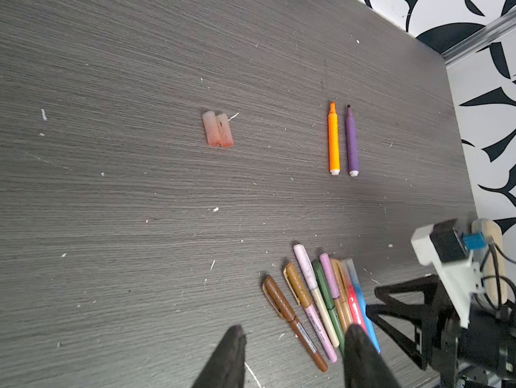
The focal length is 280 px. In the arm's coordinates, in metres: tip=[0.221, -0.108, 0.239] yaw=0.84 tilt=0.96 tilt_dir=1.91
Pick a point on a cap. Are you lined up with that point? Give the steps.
Cap: pixel (300, 293)
Spot straight below the gripper: (155, 309)
Offset right in the image: about 0.167 m
Offset up in the image: about 0.010 m
Image right, in the arm's axes = (cos(yaw), sin(yaw)) = (cos(0.84), sin(0.84)) = (0.667, 0.745)
Image up, in the arm's axes = (-sin(yaw), cos(yaw)) = (-0.745, 0.667)
Move = offset right * image right + offset up * image up = 0.167 * (0.667, 0.745) + 0.010 * (-0.745, 0.667) = (0.104, 0.131) m
Target = tip + move = (0.221, -0.108) + (0.104, 0.131) = (0.325, 0.023) m
Distance to move = sqrt(0.104^2 + 0.131^2) = 0.167 m
Lined up (within 0.02 m)? 0.167 >= 0.02, so no
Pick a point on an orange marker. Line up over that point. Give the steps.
Orange marker: pixel (331, 115)
Spot straight below the gripper: (155, 309)
Offset right in the image: about 0.231 m
Offset up in the image: about 0.270 m
Image right, in the arm's axes = (cos(yaw), sin(yaw)) = (cos(0.84), sin(0.84)) = (0.667, 0.745)
Image up, in the arm's axes = (-sin(yaw), cos(yaw)) = (-0.745, 0.667)
Move = offset right * image right + offset up * image up = 0.231 * (0.667, 0.745) + 0.270 * (-0.745, 0.667) = (-0.047, 0.352) m
Target = tip + move = (0.221, -0.108) + (-0.047, 0.352) = (0.174, 0.244) m
Distance to move = sqrt((-0.047)^2 + 0.352^2) = 0.355 m
Lined up before the move (within 0.02 m)? 0.355 >= 0.02, so no
